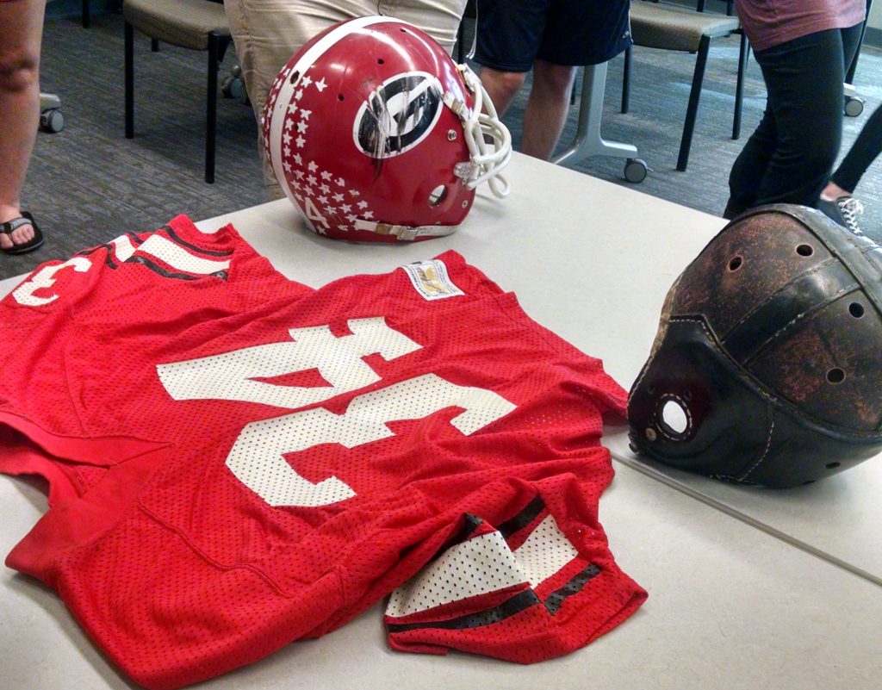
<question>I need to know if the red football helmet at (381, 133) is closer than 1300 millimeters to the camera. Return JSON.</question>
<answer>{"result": false}</answer>
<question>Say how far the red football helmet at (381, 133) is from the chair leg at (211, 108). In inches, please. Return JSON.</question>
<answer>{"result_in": 58.7}</answer>
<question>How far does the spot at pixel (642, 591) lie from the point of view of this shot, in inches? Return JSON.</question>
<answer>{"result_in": 56.1}</answer>
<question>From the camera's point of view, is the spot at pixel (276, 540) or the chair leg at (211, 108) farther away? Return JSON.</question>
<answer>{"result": "chair leg at (211, 108)"}</answer>
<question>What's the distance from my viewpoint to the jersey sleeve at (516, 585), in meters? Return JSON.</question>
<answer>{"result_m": 1.380}</answer>
